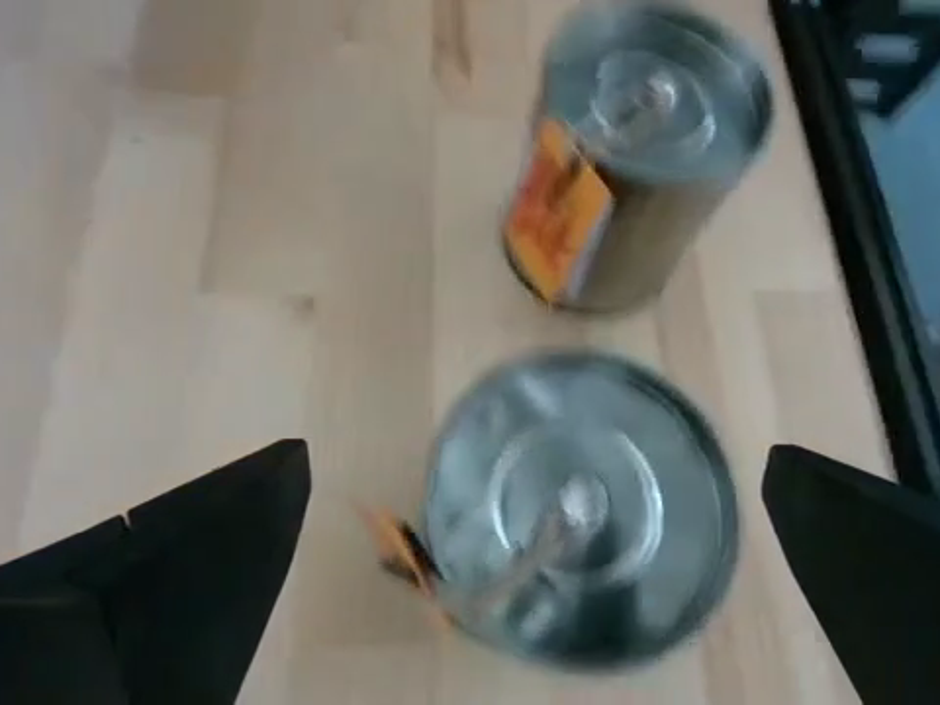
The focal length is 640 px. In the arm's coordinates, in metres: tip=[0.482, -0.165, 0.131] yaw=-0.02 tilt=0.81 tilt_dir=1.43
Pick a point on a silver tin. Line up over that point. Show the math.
Silver tin: pixel (578, 498)
Where the gripper would land: (499, 518)
Offset right in the image ≈ 0.019 m
Offset up in the image ≈ 0.004 m
Image right, in the arm's axes = (cos(yaw), sin(yaw)) = (cos(-0.02), sin(-0.02)) = (1.000, -0.020)
Image up, in the arm's axes = (-sin(yaw), cos(yaw)) = (0.020, 1.000)
Move = offset right · image right + offset up · image up = 0.019 · (1.000, -0.020) + 0.004 · (0.020, 1.000) = (0.019, 0.004) m
New position = tip + move = (0.482, -0.165) + (0.019, 0.004) = (0.501, -0.161) m
Length of the move = √(0.019² + 0.004²) = 0.019 m
Lined up already (within 0.02 m)? 0.019 < 0.02, so yes
